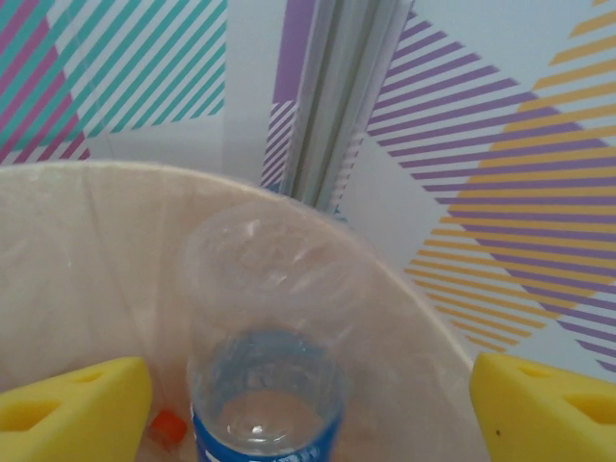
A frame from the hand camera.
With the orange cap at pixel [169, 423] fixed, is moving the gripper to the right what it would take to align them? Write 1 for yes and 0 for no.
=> 0
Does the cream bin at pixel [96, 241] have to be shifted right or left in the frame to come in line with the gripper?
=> right
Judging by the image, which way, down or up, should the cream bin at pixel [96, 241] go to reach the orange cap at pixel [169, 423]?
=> down
